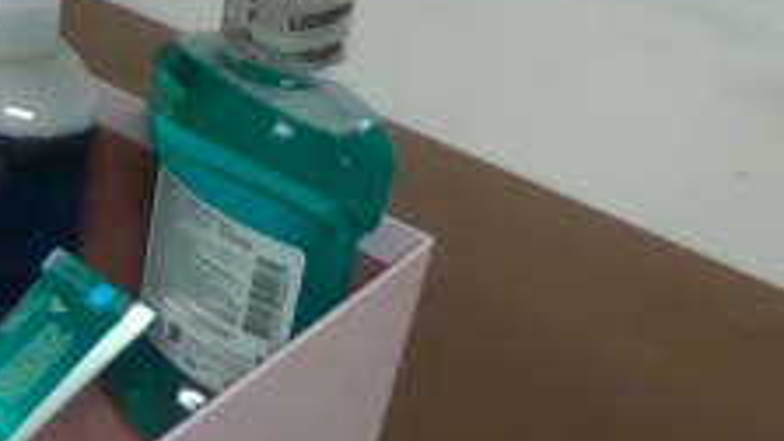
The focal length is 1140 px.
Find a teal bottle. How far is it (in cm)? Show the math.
Location: (274, 155)
Edges: (159, 165), (387, 199)
Size in pixels = √((387 − 159)² + (199 − 165)²) = 231 px
Real size ≈ 6.6 cm
Depth = focal length × real size ÷ size in pixels = 1140 × 6.6 ÷ 231 = 32.6 cm
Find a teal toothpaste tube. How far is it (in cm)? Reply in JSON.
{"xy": [75, 320], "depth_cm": 32.5}
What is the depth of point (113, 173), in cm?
38.1
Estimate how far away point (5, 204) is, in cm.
33.9
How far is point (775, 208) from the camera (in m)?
0.62
